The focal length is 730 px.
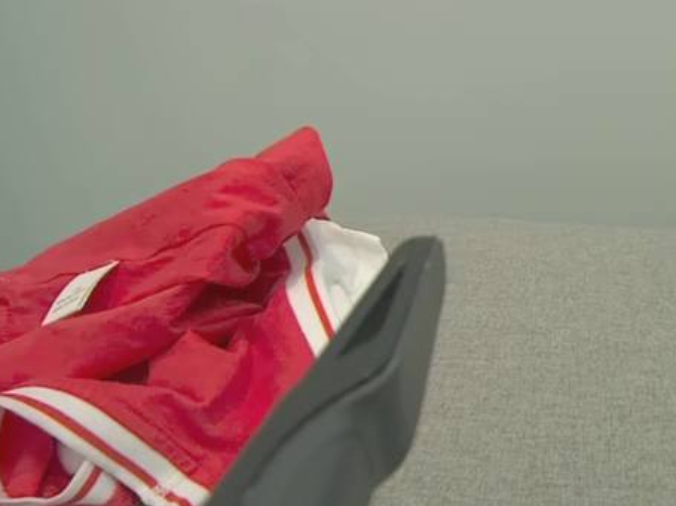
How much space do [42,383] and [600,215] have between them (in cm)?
63.5

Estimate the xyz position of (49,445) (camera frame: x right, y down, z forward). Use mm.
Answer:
(-104, 72, 317)

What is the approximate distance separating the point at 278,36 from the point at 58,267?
0.485 metres

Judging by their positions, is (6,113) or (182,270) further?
(6,113)

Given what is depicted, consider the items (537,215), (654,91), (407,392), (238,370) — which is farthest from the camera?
(537,215)

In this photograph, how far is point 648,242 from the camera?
44.6 centimetres

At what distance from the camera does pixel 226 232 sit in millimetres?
332

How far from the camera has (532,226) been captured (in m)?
0.490

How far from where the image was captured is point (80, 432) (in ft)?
0.979

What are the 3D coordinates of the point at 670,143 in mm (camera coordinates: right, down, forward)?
(359, -122, 734)

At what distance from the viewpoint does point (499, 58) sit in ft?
2.458

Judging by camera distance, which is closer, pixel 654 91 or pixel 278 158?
pixel 278 158

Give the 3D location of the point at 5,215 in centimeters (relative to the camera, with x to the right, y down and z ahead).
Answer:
(-38.8, -4.7, 102.5)

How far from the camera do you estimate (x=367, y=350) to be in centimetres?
8.6

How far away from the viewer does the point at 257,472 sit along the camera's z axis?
0.074 metres

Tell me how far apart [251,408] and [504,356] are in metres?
0.116

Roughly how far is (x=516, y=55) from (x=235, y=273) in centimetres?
50.7

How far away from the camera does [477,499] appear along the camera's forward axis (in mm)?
280

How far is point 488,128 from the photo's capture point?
0.789 m

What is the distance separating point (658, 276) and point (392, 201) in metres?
0.481

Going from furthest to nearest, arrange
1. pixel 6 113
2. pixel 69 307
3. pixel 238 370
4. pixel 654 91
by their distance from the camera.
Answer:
pixel 6 113 > pixel 654 91 > pixel 69 307 > pixel 238 370

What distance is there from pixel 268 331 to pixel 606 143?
1.786 ft

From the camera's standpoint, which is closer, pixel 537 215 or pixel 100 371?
pixel 100 371
